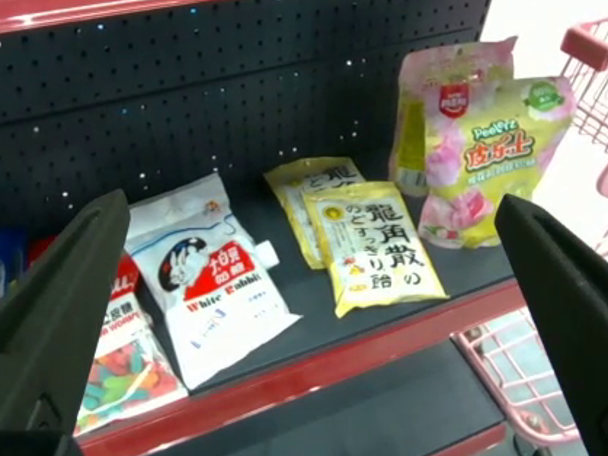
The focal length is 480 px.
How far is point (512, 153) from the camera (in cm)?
53.3
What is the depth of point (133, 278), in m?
0.508
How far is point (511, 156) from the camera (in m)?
0.535
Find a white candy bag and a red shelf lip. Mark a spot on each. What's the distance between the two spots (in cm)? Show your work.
White candy bag: at (188, 243), depth: about 54.0 cm
Red shelf lip: at (217, 408), depth: about 48.4 cm
Offset in the image plane: about 17.2 cm
Depth offset = 54.0 - 48.4 = 5.6 cm
Distance = sqrt(offset in the image plane^2 + depth offset^2) = sqrt(17.2^2 + 5.6^2) = 18.1 cm
